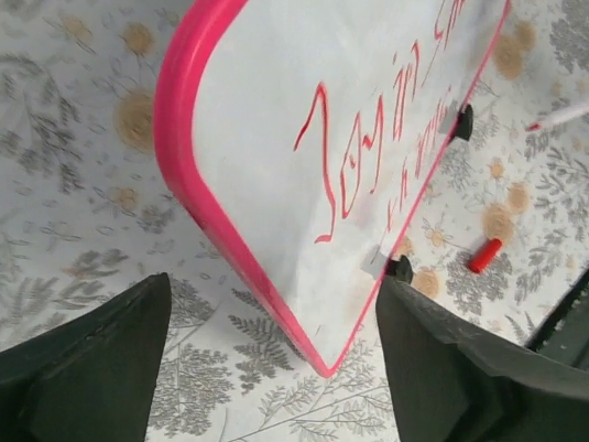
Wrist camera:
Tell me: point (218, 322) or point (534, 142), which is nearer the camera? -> Point (218, 322)
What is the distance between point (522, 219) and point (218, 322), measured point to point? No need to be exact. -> 32 cm
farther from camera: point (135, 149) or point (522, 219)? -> Point (522, 219)
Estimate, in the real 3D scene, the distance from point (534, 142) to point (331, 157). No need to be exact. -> 40 cm
